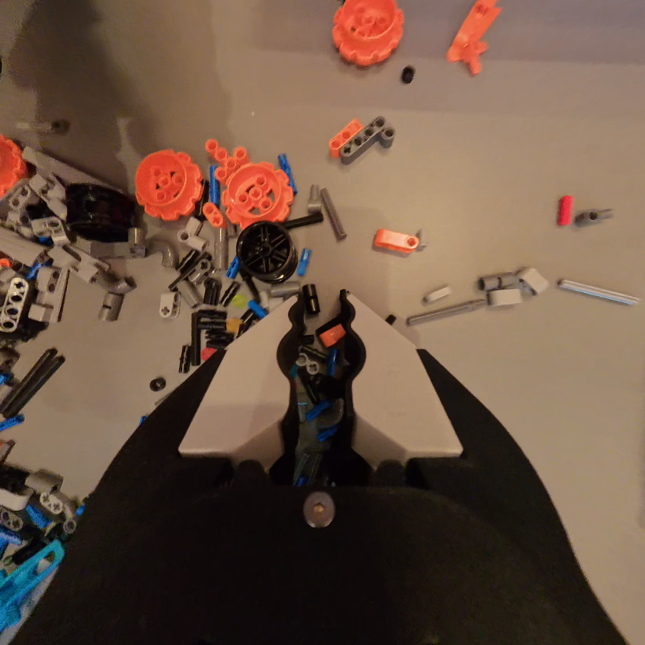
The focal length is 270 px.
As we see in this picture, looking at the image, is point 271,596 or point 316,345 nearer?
point 271,596

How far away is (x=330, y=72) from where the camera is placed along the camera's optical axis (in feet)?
0.541

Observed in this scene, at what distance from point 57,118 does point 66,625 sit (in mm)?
257

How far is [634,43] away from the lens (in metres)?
0.155

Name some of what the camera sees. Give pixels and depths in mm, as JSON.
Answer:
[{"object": "grey worktop", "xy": [454, 104], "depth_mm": 160}, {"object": "black spoked wheel", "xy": [265, 249], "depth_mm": 146}, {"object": "short black pin", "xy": [311, 296], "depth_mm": 154}]

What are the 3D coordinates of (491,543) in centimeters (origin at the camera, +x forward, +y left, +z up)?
(4.5, -2.8, -3.7)

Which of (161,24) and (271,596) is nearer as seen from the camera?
(271,596)

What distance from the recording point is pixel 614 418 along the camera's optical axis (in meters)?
0.146

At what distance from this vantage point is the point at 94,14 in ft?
0.573

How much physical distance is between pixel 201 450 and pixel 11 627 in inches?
8.96

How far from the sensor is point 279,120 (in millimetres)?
165

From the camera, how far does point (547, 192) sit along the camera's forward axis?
6.07 inches

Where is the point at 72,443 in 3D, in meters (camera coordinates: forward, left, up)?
(0.161, 0.149, -0.072)

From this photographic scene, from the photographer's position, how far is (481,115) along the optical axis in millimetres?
159

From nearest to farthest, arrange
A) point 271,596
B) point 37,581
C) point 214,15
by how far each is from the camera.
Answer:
point 271,596 < point 37,581 < point 214,15

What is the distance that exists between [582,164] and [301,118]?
0.164 meters

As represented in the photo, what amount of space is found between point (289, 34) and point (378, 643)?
25.9 centimetres

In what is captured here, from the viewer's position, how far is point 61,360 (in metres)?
0.163
